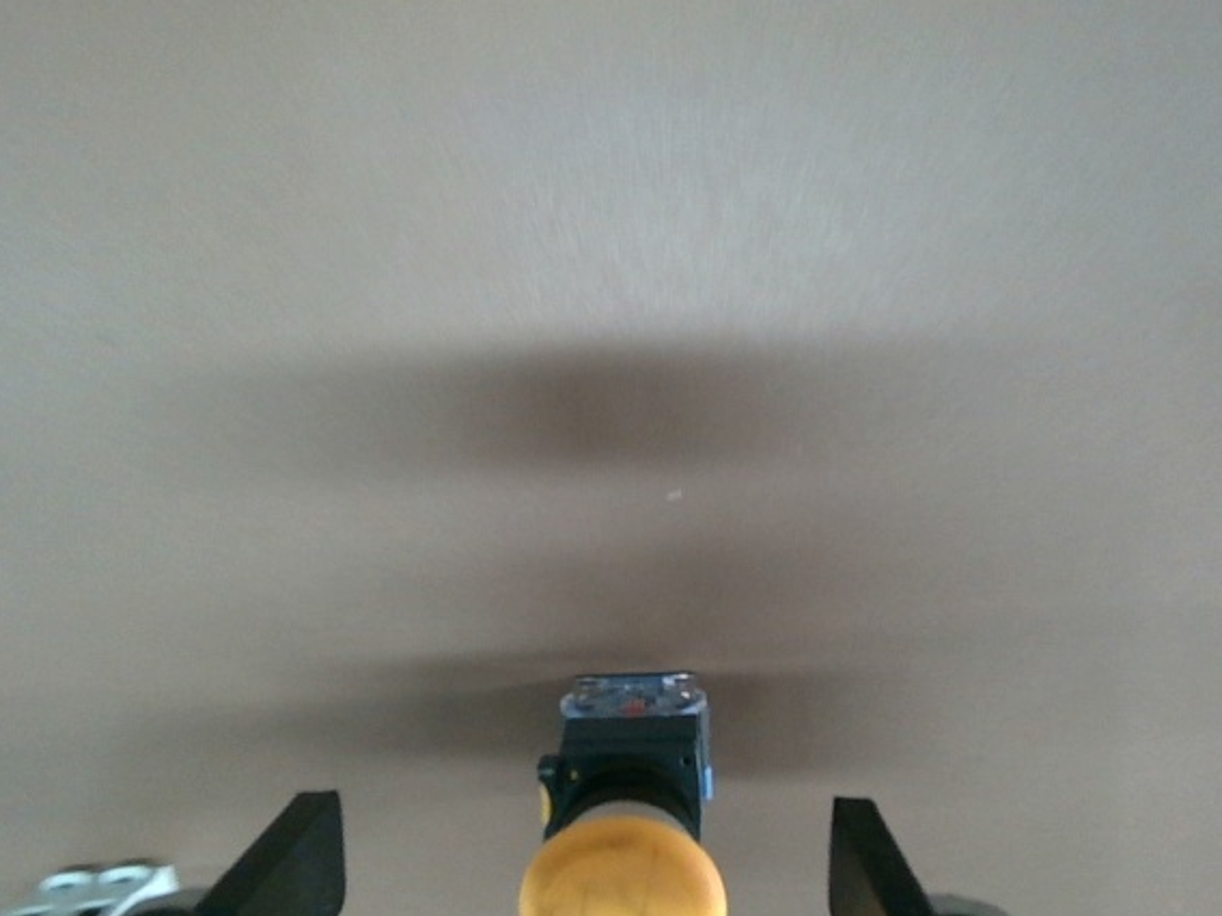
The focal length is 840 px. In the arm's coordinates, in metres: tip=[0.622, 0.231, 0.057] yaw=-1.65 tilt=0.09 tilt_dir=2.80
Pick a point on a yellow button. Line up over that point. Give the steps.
Yellow button: pixel (621, 912)
Where the gripper would land: (594, 819)
Gap right in the picture ≈ 0.006 m
Gap up in the picture ≈ -0.007 m
Picture right, in the arm's axes = (cos(yaw), sin(yaw)) = (cos(-1.65), sin(-1.65)) = (-0.079, -0.997)
Picture up, in the arm's axes = (-sin(yaw), cos(yaw)) = (0.997, -0.079)
Move = gap right × picture right + gap up × picture up = 0.006 × (-0.079, -0.997) + (-0.007) × (0.997, -0.079) = (-0.007, -0.005) m
New position = tip + move = (0.622, 0.231) + (-0.007, -0.005) = (0.615, 0.226) m
Distance to move = √((-0.007)² + (-0.005)²) = 0.009 m
Lined up to begin with (within 0.02 m)? 0.009 < 0.02, so yes
